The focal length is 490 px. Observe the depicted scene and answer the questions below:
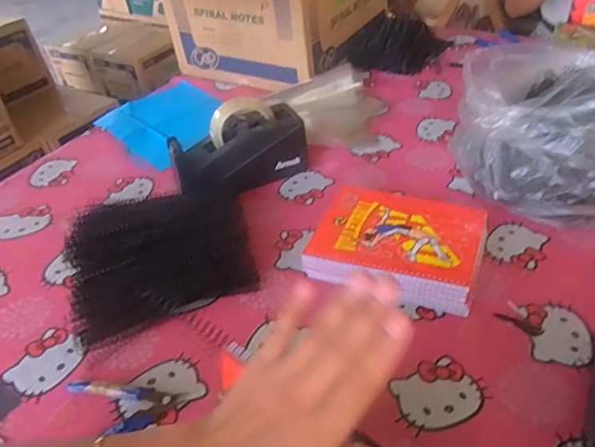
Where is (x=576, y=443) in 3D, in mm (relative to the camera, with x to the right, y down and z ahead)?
(253, 199, 429)

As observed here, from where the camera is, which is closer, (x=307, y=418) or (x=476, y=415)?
(x=307, y=418)

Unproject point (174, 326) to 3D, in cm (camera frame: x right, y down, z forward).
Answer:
(-14.1, 12.0, 58.7)

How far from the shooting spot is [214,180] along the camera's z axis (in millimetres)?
741

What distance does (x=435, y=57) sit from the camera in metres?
1.104

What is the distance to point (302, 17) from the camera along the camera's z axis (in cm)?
90.7

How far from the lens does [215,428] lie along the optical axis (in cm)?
31.0

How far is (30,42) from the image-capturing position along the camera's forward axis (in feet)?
7.292

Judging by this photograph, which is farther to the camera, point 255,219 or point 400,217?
point 255,219

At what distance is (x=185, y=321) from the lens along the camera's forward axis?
59.1cm

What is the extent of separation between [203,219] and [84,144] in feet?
1.499

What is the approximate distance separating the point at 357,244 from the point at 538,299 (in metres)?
0.222

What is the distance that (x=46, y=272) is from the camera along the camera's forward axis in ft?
2.253

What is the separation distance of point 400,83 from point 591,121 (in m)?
0.520

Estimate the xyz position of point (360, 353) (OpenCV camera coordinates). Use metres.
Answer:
(0.037, 0.075, 0.284)

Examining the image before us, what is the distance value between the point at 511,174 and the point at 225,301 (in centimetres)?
40.3

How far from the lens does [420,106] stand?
0.956 m

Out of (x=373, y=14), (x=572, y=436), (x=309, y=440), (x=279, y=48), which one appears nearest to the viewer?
(x=309, y=440)

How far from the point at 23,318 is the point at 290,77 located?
25.41 inches

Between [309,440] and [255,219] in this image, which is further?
[255,219]

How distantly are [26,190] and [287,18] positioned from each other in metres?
0.547

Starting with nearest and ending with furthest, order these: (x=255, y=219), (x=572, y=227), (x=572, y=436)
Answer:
(x=572, y=436) < (x=572, y=227) < (x=255, y=219)

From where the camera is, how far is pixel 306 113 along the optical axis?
0.990 m
